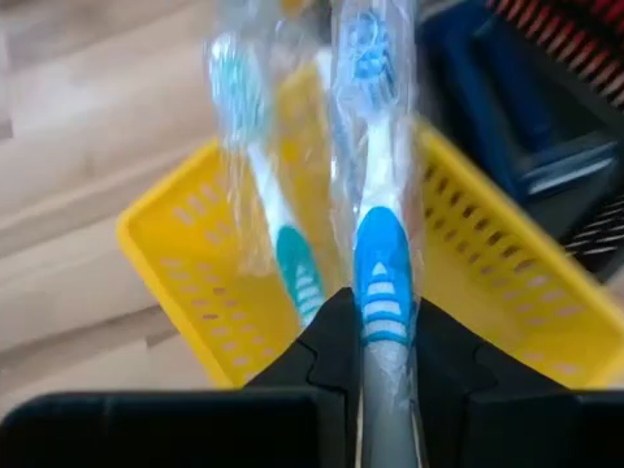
Q: How far apart are the basket seen at (492, 265) and the spot at (268, 414) in real space, point to point? No need to be exact. Tell me briefly.
A: Around 6 inches, point to point.
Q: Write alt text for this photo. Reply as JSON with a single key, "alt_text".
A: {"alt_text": "A black gripper holds a blue and white toothbrush in clear plastic above a yellow basket, with a green and white toothbrush beside it."}
Q: Camera distance of the spot at (122, 20)? No need to be exact. Tell me briefly.
A: Depth: 10 inches.
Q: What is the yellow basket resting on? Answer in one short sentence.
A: The yellow basket is on a light wooden surface.
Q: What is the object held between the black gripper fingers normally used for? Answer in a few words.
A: Brushing teeth
Q: depth of the basket seen at (492, 265)
No need to be exact. Answer in a sentence.
A: The camera is 7 inches from the basket seen at (492, 265).
